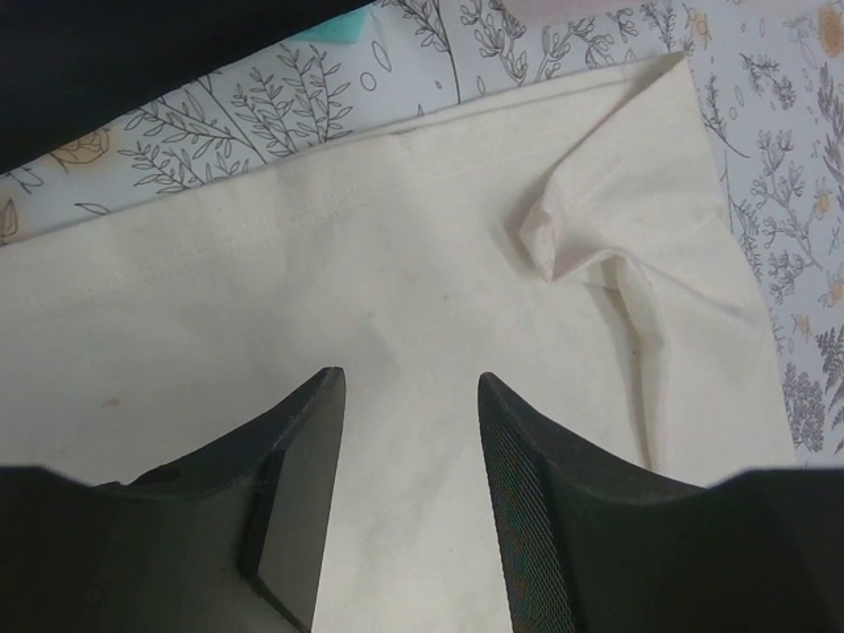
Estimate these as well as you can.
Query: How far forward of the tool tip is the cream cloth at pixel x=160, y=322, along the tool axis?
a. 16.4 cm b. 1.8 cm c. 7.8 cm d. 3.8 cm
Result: b
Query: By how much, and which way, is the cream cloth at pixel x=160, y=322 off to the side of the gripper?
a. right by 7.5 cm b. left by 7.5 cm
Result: b
